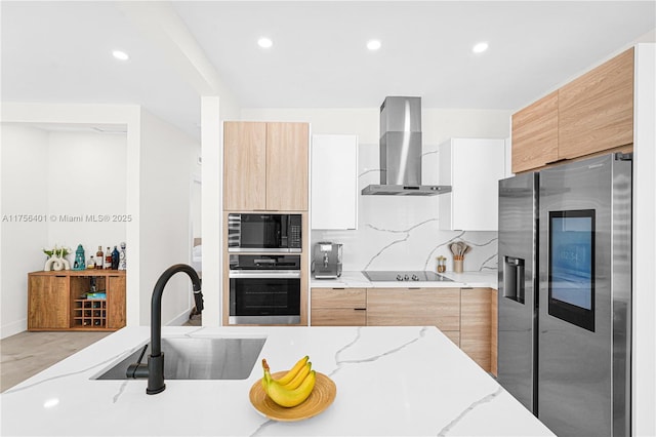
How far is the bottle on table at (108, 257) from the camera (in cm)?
436.3
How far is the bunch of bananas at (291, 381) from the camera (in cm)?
96.3
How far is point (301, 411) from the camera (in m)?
0.96
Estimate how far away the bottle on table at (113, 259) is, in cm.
435.4
